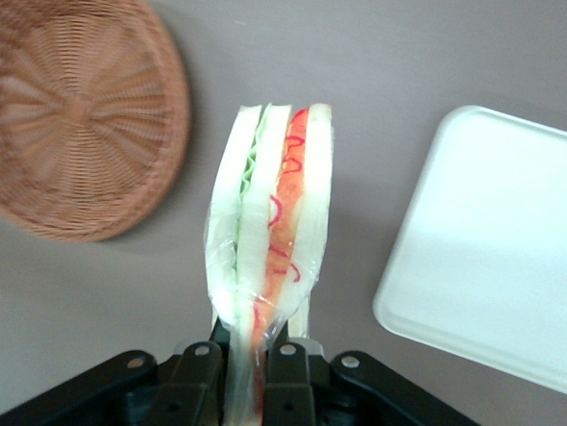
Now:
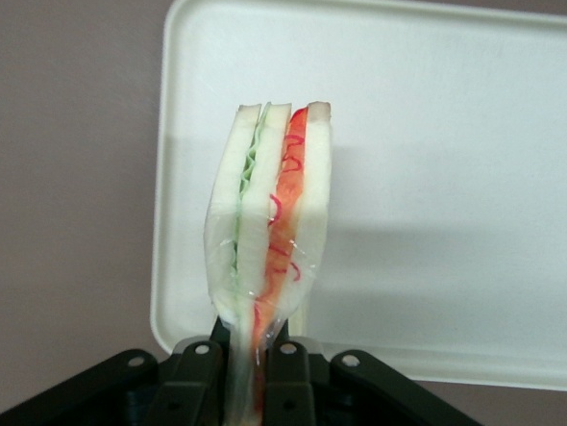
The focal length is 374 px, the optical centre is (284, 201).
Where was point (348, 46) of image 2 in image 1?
[559, 160]
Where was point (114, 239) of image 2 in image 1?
[362, 244]
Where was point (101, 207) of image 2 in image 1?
[360, 222]
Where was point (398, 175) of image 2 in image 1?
[566, 250]
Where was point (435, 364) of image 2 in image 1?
[553, 379]
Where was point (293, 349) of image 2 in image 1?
on the gripper
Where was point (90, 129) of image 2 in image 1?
[369, 173]
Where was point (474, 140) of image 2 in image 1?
out of view
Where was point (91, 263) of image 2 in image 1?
[343, 255]
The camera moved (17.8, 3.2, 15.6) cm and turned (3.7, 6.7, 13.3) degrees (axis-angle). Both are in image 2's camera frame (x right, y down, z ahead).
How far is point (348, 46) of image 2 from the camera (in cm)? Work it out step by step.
Same point in image 1: (559, 160)
Lens distortion: small
Without the rotation = (559, 160) rotated by (-3.7, -6.7, -13.3) degrees = (482, 134)
Disparity in x = 482 − 348 = 134 px
Pixels from centre = 482 − 284 = 198 px
Depth = (focal length × move right − pixels from centre × move ahead) ÷ disparity = (374 × 17.8 − 198 × 15.6) ÷ 134 = (6657.2 − 3088.8) ÷ 134 = 3568.4 ÷ 134 = 26.6 cm
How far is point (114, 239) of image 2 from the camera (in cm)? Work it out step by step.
Same point in image 1: (362, 244)
Lens distortion: small
Without the rotation = (362, 244) rotated by (-3.7, -6.7, -13.3) degrees = (328, 253)
Disparity in x = 328 − 114 = 214 px
Pixels from centre = 328 − 284 = 44 px
Depth = (focal length × move right − pixels from centre × move ahead) ÷ disparity = (374 × 17.8 − 44 × 15.6) ÷ 214 = (6657.2 − 686.4) ÷ 214 = 5970.8 ÷ 214 = 27.9 cm
